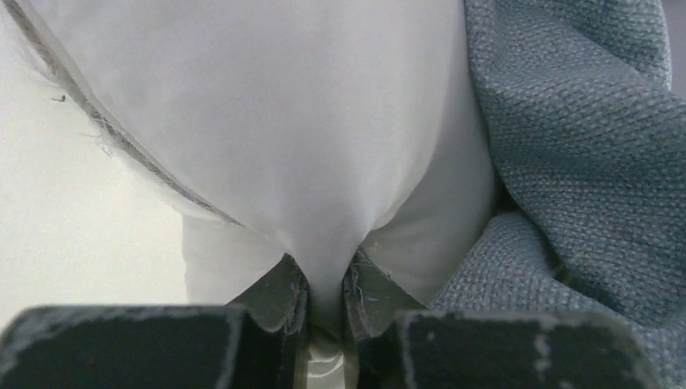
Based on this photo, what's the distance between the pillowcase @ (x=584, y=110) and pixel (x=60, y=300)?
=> About 30.9 cm.
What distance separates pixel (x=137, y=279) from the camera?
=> About 28.9 cm.
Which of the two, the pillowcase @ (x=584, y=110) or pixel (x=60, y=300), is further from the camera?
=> Pixel (x=60, y=300).
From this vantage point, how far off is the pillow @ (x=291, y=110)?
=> About 12.0 cm.
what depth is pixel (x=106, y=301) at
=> About 27.5 cm.
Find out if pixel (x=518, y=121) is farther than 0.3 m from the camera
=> Nope.
